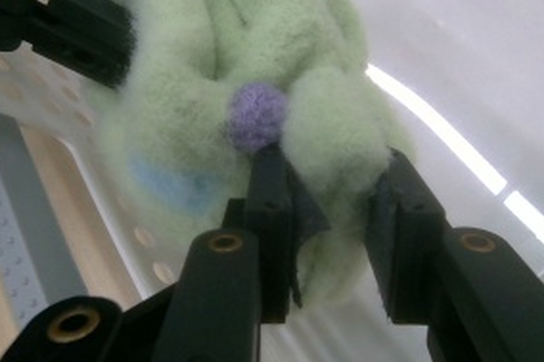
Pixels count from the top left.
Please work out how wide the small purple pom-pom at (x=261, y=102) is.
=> About 1.1 cm
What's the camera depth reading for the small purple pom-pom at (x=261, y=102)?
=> About 8.6 cm
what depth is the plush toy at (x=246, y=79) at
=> About 8.9 cm
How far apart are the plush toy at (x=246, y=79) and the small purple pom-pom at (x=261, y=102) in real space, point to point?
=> About 0.7 cm
